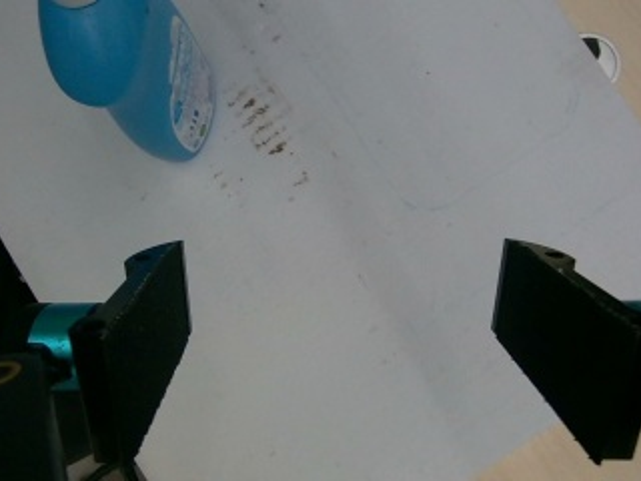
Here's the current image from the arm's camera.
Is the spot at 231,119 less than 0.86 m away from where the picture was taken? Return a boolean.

True

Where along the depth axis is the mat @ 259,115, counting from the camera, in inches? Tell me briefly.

In this image, the depth of the mat @ 259,115 is roughly 14.3 in.

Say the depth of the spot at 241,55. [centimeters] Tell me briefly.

Relative to the camera, the spot at 241,55 sits at a depth of 36.6 cm.

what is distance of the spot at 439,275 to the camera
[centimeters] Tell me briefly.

The spot at 439,275 appears at a camera distance of 36.3 cm.

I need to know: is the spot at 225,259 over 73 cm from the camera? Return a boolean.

False

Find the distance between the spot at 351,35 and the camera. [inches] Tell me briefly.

The z-distance from the camera to the spot at 351,35 is 14.6 in.

